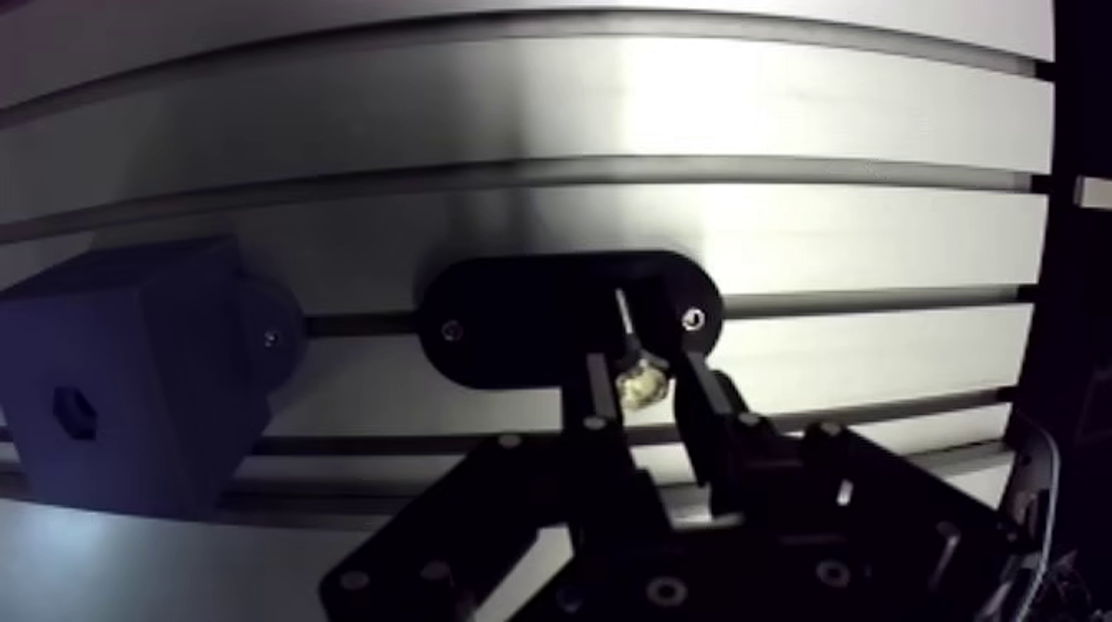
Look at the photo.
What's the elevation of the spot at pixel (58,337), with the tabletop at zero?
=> 0.069 meters
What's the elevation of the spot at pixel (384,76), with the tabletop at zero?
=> 0.000 meters
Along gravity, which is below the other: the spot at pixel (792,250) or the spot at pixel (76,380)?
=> the spot at pixel (792,250)
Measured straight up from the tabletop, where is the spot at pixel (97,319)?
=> 0.069 meters
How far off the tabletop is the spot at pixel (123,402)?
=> 0.069 meters
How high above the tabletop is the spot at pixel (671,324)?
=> 0.020 meters
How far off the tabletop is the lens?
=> 0.209 meters
